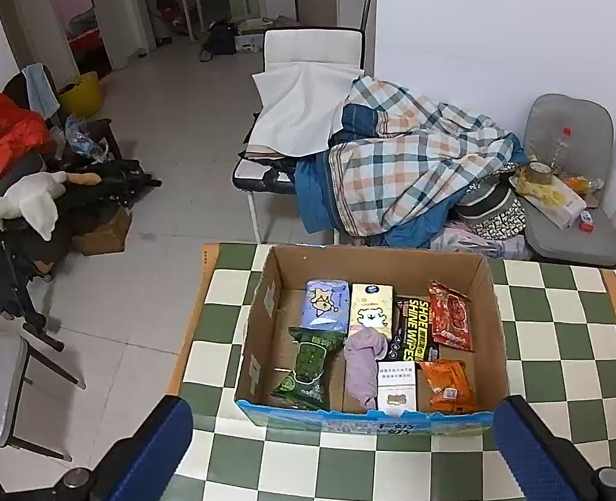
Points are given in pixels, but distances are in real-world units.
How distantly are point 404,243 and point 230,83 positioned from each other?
7.743 feet

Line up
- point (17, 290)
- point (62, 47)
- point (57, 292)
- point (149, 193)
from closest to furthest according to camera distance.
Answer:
point (17, 290), point (57, 292), point (149, 193), point (62, 47)

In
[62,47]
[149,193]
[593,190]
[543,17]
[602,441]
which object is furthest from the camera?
[62,47]

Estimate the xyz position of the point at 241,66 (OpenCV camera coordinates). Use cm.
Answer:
(-62.4, -166.8, 307.5)

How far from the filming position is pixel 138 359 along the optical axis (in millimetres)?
1345

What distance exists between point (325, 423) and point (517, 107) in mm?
1232

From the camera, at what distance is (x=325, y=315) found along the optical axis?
1.825ft

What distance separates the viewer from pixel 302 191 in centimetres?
124.5

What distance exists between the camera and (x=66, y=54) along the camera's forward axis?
269.4cm

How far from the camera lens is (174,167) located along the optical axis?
2.132m

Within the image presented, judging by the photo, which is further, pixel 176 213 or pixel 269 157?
pixel 176 213

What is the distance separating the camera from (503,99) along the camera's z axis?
1112 mm

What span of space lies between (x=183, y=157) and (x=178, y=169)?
5.00 inches

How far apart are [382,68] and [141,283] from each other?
132.5 centimetres

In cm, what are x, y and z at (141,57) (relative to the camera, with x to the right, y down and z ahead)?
(-206.1, -239.7, 382.7)

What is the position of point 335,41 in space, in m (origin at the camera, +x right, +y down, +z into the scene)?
(0.087, -0.779, 1.237)

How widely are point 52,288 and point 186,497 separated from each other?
5.542 ft

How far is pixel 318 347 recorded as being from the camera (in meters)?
0.501

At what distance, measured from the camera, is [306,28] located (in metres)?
1.235

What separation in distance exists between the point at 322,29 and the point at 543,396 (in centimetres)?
133.1

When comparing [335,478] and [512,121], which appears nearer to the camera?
[335,478]

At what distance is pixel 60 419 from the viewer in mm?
1186

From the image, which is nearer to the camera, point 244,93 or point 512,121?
point 512,121
